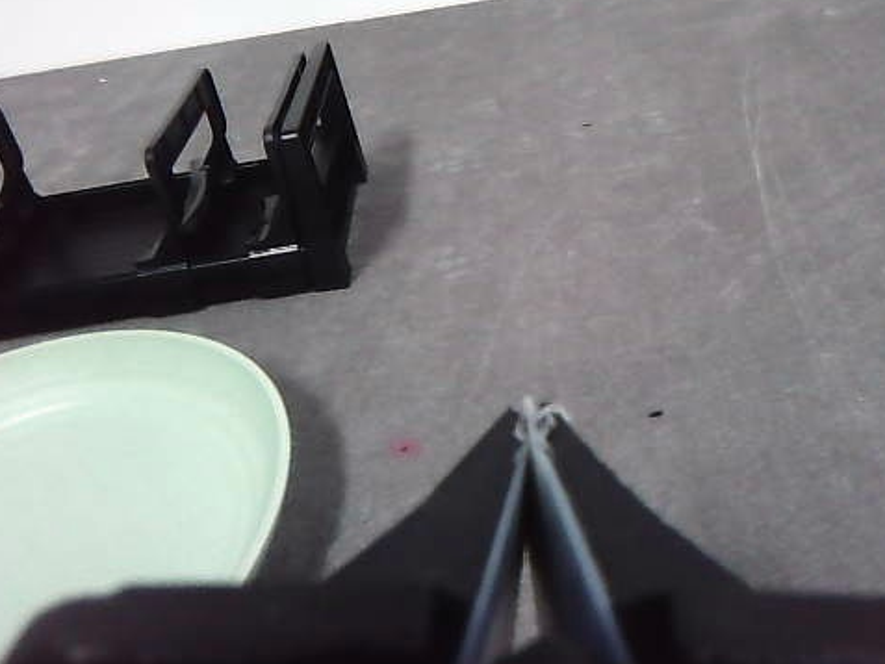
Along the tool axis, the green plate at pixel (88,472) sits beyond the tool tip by 15.4 centimetres.
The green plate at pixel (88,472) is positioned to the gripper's left.
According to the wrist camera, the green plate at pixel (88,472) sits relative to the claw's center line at 10.8 centimetres down.
